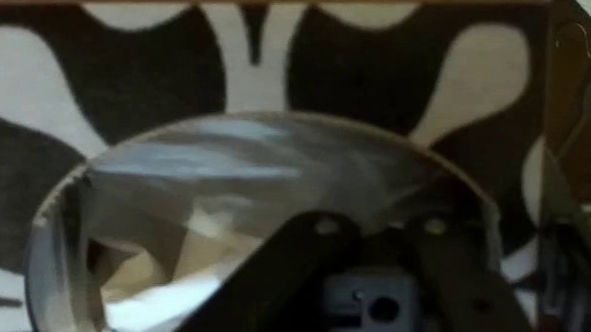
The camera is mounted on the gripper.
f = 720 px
- I'm wondering how far the spot at pixel (117, 52) is from the spot at pixel (470, 20).
(A) 0.13 metres
(B) 0.56 metres
(C) 0.27 metres
(D) 0.06 metres
- (D)
- Is the spot at pixel (117, 52) less than 0.24 metres out from the lens?
(A) No
(B) Yes
- (B)
- Does the spot at pixel (344, 10) sit beyond the 0.06 metres mark from the camera?
(A) Yes
(B) No
- (A)
